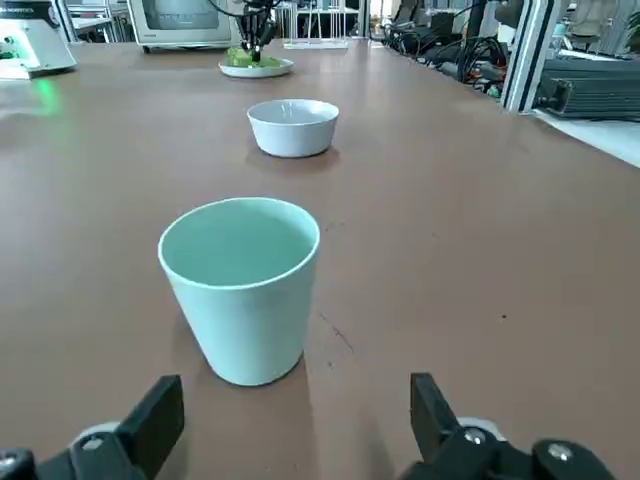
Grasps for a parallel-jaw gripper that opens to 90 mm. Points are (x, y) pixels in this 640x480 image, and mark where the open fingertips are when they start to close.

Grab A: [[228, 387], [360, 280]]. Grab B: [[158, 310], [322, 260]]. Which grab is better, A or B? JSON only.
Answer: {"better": "B", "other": "slips"}

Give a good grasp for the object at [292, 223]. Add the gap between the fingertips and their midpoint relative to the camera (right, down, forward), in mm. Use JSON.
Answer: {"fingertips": [[156, 295], [330, 270]], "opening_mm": 90, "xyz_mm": [-39, 21, 201]}

